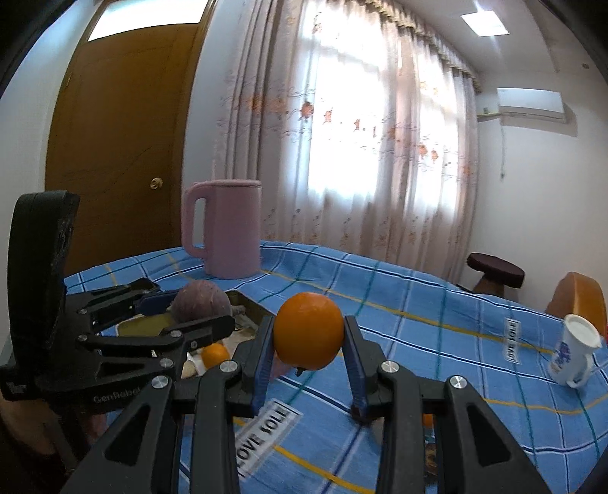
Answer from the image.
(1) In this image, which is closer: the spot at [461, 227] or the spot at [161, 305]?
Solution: The spot at [161, 305]
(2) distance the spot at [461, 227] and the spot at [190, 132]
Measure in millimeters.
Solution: 2393 mm
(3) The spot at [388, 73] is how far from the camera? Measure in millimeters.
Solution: 1106 mm
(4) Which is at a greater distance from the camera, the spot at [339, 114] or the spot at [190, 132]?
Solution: The spot at [339, 114]
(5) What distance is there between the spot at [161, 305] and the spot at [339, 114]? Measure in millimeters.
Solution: 1329 mm
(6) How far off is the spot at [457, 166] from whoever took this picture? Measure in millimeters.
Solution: 1691 mm
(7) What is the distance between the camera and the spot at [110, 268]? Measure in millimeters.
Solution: 391 mm
